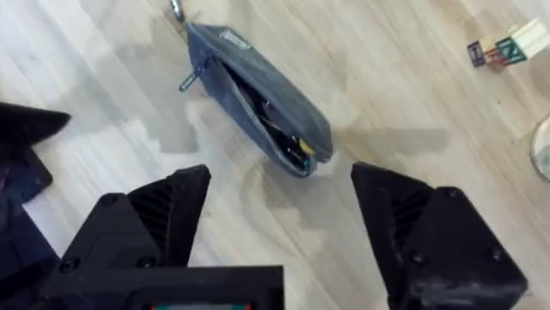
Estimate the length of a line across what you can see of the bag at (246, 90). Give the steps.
Physical size ≈ 22.6 cm
Opposite edges: (187, 46), (332, 155)
Apparent size = √((332 - 187)² + (155 - 46)²) = 181 px
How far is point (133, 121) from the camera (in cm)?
45.7
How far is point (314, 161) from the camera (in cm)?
41.1
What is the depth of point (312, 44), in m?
0.422
